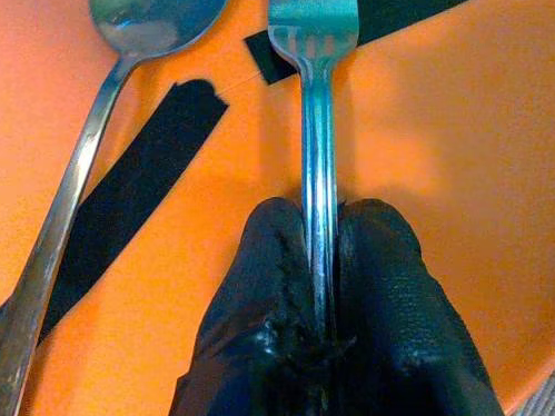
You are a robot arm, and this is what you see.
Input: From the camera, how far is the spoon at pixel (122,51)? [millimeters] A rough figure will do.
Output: about 115 millimeters
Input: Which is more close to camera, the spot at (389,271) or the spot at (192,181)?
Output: the spot at (389,271)
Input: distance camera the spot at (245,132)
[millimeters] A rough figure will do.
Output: about 115 millimeters
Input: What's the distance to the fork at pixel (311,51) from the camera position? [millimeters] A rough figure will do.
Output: about 106 millimeters
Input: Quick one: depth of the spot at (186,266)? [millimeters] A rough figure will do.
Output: about 112 millimeters
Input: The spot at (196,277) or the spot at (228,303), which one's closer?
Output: the spot at (228,303)
